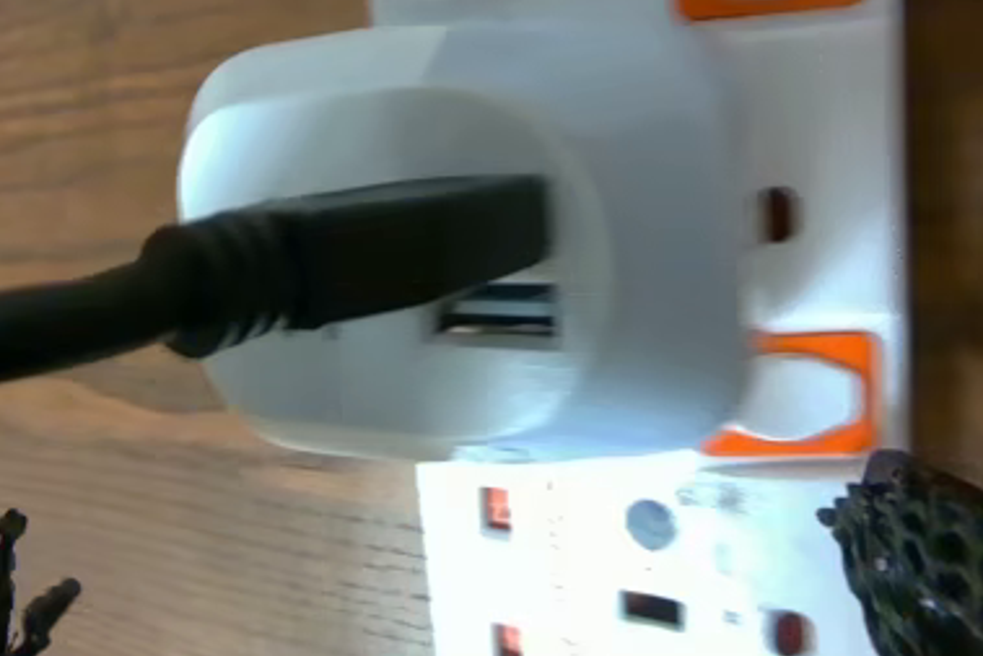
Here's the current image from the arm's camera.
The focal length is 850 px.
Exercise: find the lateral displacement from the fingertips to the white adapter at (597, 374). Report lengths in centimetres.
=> Roughly 1.9 centimetres to the right.
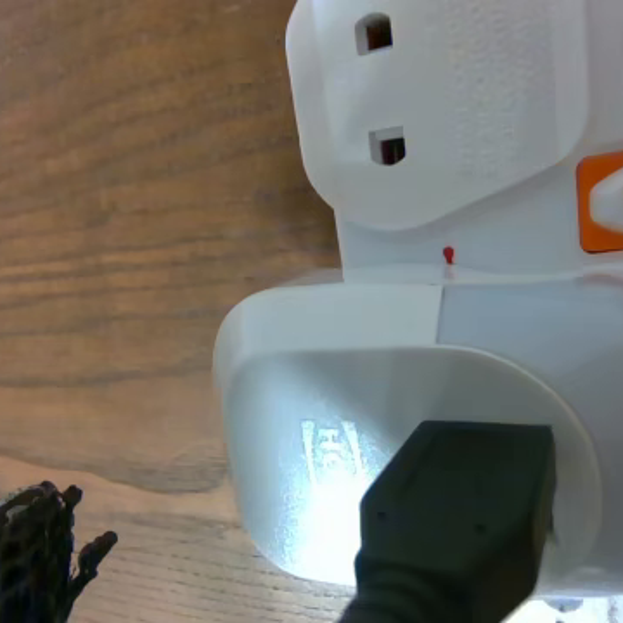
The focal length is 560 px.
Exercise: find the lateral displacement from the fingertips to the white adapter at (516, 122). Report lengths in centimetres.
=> Roughly 2.9 centimetres to the right.
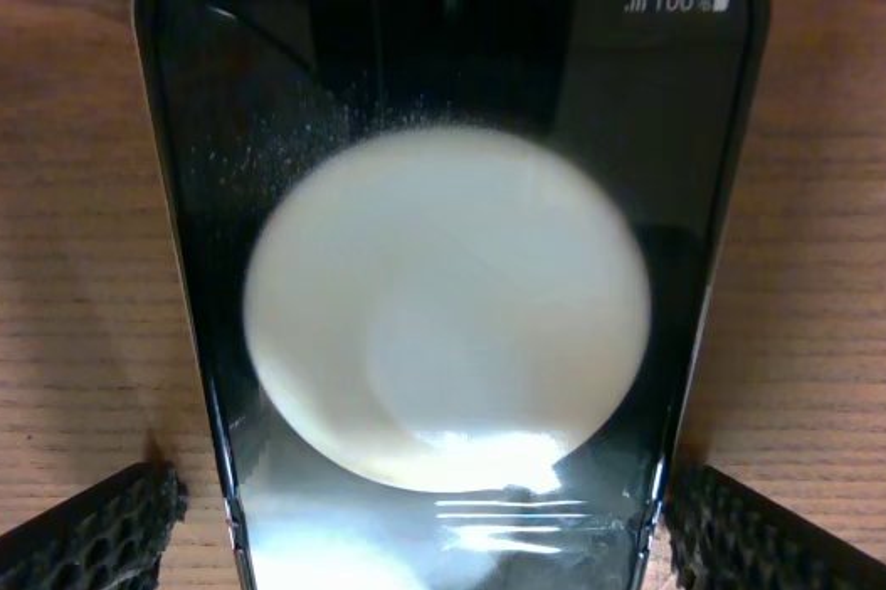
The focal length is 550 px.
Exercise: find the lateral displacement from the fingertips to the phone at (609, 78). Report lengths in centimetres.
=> Roughly 2.4 centimetres to the right.
